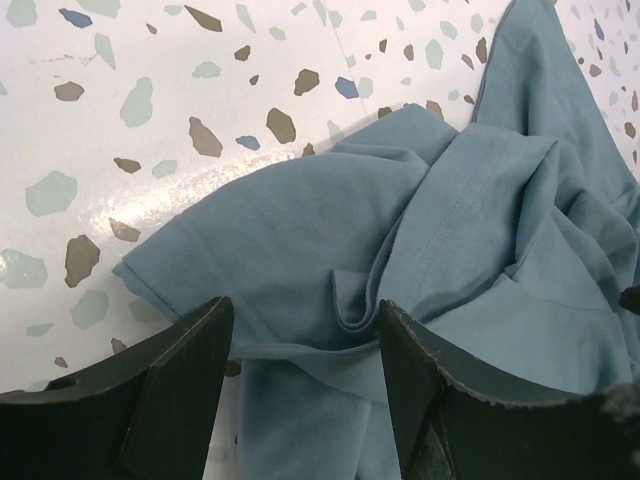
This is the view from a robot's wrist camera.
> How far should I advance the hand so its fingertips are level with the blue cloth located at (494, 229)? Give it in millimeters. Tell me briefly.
The blue cloth: 56 mm.
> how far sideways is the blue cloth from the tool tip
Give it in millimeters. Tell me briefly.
94 mm to the right, approximately.
